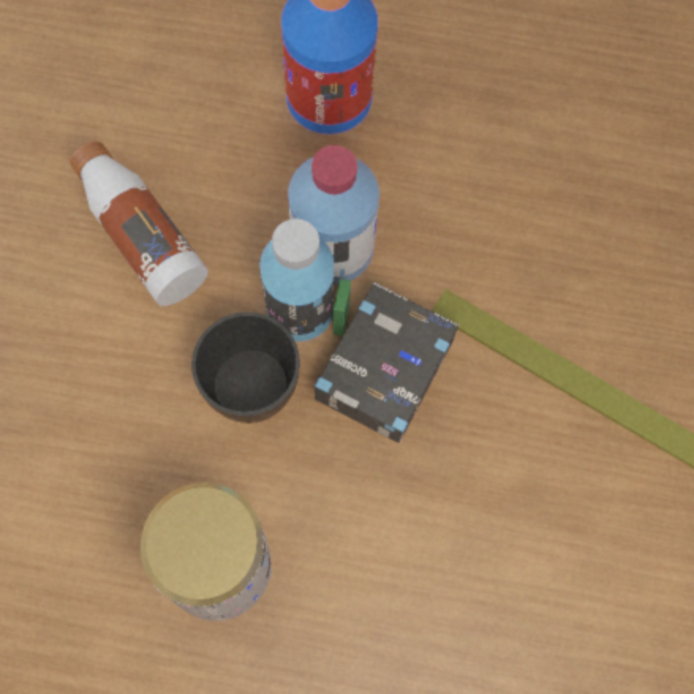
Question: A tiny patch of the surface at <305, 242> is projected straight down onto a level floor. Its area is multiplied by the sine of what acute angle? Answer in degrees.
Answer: about 90°

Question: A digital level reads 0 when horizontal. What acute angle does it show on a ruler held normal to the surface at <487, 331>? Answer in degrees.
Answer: about 89°

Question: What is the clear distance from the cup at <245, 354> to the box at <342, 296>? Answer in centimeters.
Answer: about 3.5 cm

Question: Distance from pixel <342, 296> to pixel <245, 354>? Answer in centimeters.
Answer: about 9.2 cm

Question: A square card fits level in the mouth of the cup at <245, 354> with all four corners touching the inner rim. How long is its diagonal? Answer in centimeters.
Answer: about 6.9 cm

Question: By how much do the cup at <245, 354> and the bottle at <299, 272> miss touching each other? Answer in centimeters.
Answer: about 0.7 cm

